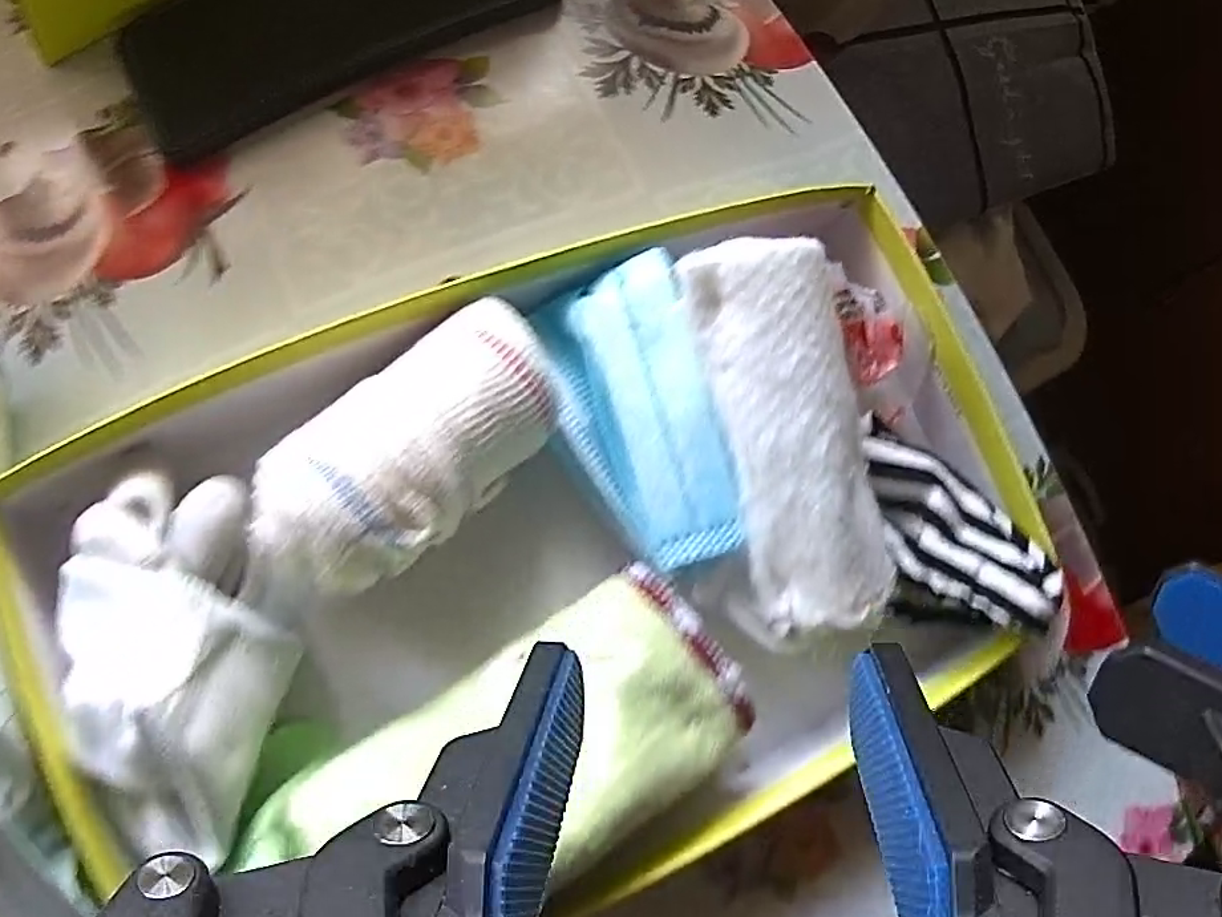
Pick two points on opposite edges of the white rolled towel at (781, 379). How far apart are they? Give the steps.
Real size: about 10.0 cm
Opposite edges: (759, 238), (822, 634)
Apparent size = sqrt((822 - 759)^2 + (634 - 238)^2) = 401 px
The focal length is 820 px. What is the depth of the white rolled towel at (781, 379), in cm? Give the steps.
Depth = focal length * real size / apparent size = 820 * 10.0 / 401 = 20.4 cm
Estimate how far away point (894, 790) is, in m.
0.092
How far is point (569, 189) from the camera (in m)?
0.256
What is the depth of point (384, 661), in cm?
20.0
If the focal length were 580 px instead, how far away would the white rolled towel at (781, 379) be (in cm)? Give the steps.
Depth = focal length * real size / apparent size = 580 * 10.0 / 401 = 14.5 cm
